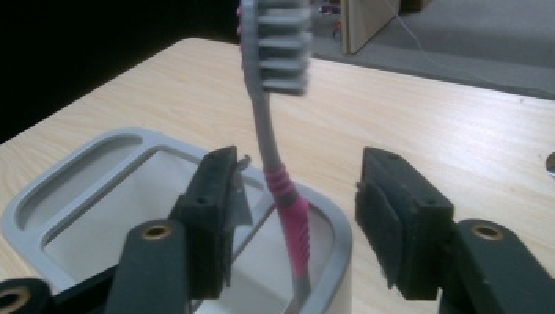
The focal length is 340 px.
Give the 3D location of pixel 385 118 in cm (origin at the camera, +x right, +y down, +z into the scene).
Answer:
(10.6, -3.8, 33.6)

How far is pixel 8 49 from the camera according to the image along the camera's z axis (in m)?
0.514

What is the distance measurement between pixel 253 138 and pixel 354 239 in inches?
5.81

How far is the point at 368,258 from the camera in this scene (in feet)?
0.764

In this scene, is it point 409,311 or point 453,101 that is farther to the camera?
point 453,101

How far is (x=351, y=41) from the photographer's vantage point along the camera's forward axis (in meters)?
1.788

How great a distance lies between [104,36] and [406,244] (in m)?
0.717

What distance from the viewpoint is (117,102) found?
0.442m

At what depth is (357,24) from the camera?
177.2cm

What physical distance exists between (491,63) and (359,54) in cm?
60.4

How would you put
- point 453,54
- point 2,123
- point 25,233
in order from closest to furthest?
point 25,233, point 2,123, point 453,54

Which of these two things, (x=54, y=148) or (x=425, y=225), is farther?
(x=54, y=148)

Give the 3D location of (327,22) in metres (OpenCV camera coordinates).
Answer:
(0.322, -0.866, 2.190)

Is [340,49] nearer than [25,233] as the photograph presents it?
No

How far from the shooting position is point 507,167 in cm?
27.1

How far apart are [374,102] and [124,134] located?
258 mm

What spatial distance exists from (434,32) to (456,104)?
1.765m

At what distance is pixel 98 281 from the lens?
0.063 meters

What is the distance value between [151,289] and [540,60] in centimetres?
192.0

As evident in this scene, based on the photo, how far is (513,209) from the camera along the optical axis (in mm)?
244

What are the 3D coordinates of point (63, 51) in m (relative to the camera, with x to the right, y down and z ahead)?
(-0.374, -0.186, 0.580)

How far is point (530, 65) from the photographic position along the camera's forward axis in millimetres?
1496

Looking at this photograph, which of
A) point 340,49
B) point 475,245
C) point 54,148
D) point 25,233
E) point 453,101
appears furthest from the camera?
point 340,49
